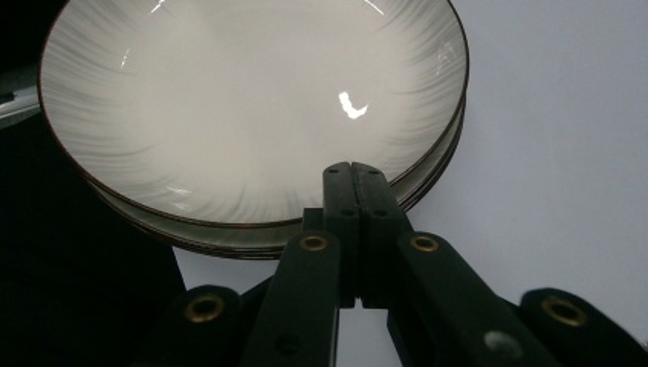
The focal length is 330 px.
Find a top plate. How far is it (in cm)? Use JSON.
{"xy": [210, 97], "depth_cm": 18.1}
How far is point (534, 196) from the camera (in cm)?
16.1
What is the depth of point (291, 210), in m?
0.150
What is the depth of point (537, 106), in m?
0.189
